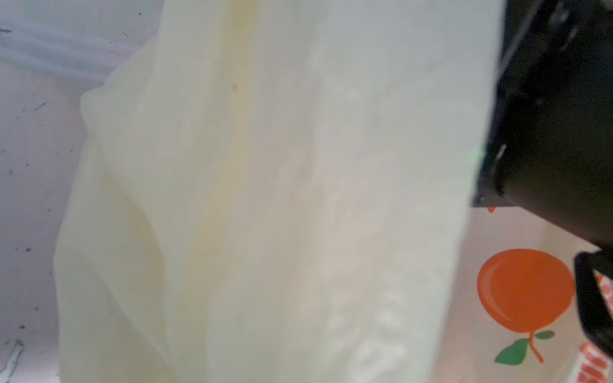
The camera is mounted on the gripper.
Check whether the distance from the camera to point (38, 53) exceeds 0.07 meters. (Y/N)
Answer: Y
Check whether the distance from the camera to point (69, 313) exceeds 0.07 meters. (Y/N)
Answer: Y
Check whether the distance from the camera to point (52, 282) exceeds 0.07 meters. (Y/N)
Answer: Y
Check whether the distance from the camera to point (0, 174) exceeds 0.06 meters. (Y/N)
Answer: Y
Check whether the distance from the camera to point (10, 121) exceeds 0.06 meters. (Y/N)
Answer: Y
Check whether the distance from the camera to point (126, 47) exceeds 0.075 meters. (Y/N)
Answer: Y
